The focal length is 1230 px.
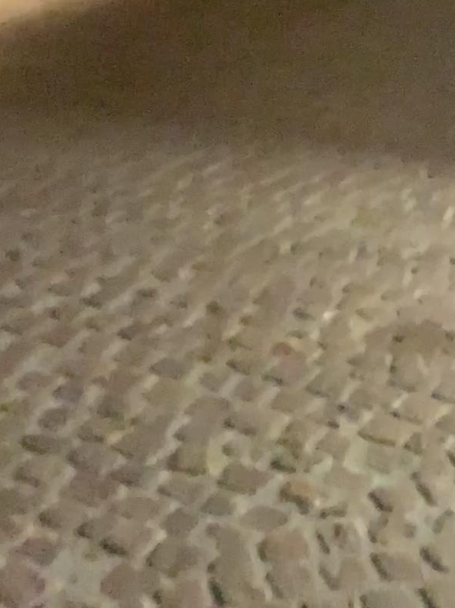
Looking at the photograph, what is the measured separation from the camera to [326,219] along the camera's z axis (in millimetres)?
3673

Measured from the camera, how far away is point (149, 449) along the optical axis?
2.42 metres

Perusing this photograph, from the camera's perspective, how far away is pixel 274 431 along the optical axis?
2.48 m

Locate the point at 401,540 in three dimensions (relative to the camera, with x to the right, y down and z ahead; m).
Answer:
(0.31, 0.41, 2.13)

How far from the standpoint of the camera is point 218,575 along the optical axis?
6.68ft

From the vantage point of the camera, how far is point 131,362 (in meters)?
2.77

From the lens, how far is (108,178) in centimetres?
398

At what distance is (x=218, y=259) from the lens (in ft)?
11.1

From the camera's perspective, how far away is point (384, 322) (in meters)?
3.00

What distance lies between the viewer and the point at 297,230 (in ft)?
11.8
